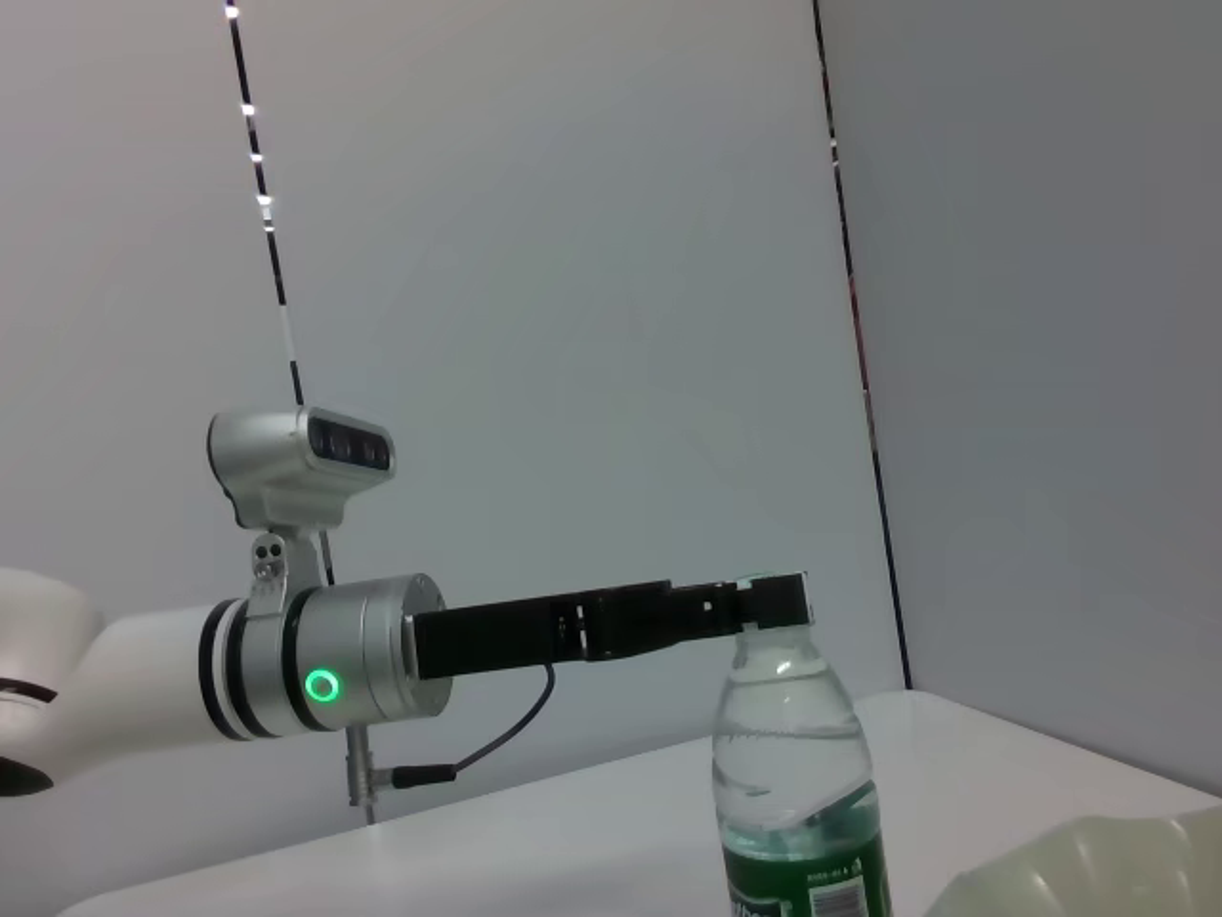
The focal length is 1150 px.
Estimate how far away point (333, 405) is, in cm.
77.6
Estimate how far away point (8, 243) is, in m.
0.721
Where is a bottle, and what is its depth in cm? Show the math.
Location: (795, 797)
Opposite edges: (715, 786), (869, 767)
Span in the image = sqrt((869 - 715)**2 + (786 - 767)**2) = 155 px
Real span ~ 5.6 cm
Distance = focal length * real span / span in the image = 1150 * 5.6 / 155 = 41.5 cm
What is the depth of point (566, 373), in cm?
81.7
